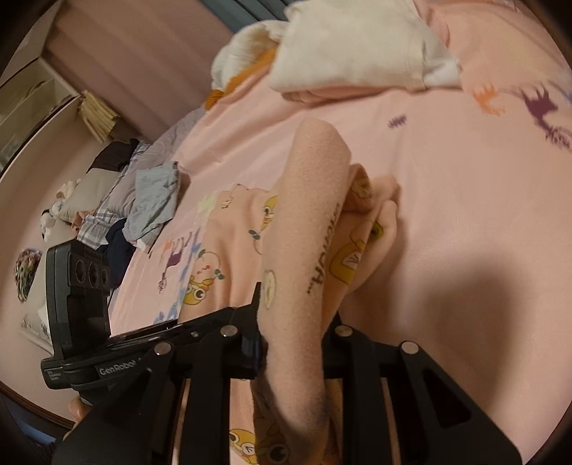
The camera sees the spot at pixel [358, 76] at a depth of 218 millimeters.
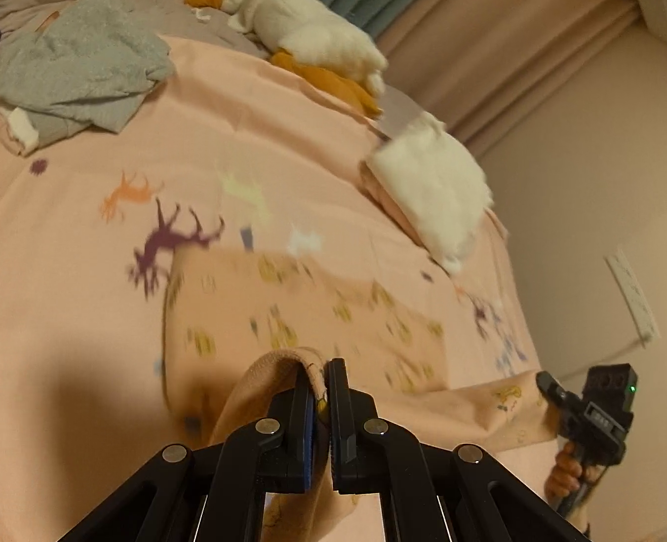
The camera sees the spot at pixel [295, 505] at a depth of 87 millimeters.
